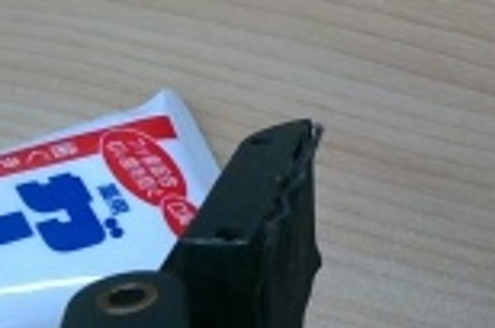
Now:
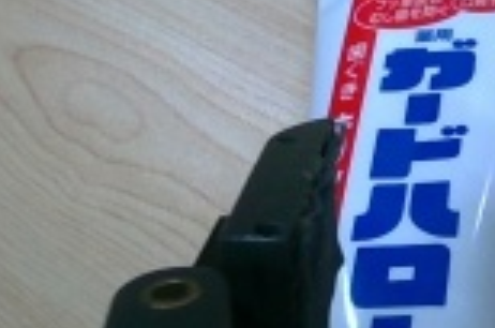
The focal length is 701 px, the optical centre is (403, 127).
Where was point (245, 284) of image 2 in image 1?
on the gripper
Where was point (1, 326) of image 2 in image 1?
out of view
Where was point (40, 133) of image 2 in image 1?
out of view
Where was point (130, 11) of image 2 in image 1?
out of view
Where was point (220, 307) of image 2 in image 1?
on the gripper
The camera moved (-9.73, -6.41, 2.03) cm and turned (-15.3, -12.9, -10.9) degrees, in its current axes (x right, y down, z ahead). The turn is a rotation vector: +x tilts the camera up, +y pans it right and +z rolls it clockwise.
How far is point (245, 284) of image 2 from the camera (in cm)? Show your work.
Same point in image 1: it moves with the camera, so can't triangulate
Estimated depth ≈ 7.4 cm
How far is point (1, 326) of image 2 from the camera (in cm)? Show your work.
Same point in image 1: out of view, so can't triangulate
Estimated depth ≈ 16.0 cm
